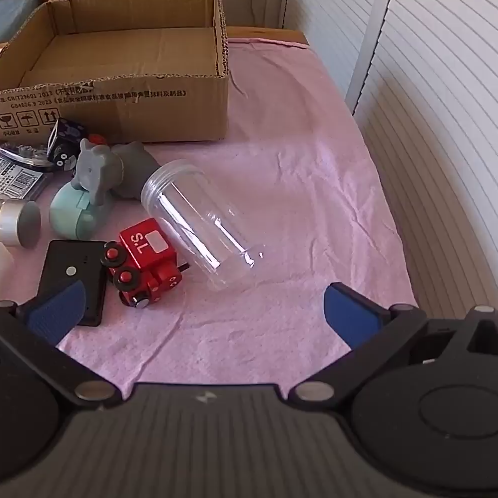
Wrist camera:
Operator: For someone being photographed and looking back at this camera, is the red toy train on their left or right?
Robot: right
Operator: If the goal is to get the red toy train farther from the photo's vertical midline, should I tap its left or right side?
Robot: right
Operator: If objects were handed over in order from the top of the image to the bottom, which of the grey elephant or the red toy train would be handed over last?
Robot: the red toy train
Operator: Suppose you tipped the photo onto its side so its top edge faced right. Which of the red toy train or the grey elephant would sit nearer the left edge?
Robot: the red toy train
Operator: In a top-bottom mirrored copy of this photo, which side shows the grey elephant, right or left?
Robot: left
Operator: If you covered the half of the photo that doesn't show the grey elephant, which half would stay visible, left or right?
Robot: left
